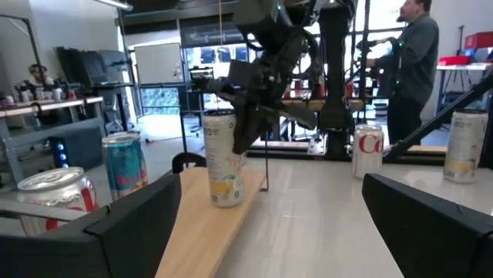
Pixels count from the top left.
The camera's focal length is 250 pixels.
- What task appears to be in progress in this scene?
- Robotic handling of beverage cans
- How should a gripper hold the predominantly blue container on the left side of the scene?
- Gently around its sides, keeping it upright
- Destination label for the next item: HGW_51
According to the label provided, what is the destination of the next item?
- The destination of the next item is HGW_51.
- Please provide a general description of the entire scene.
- The photo shows an indoor workspace in which a black robotic arm is at a can standing on a wooden board. Several other beverage cans are visible around a light-coloured work surface, and dark gripper fingers appear in the foreground. A person stands in the background on the right, and another person is visible on the far left.
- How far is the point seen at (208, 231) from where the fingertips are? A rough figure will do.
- ~11 inches
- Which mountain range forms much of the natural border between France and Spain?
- The Pyrenees
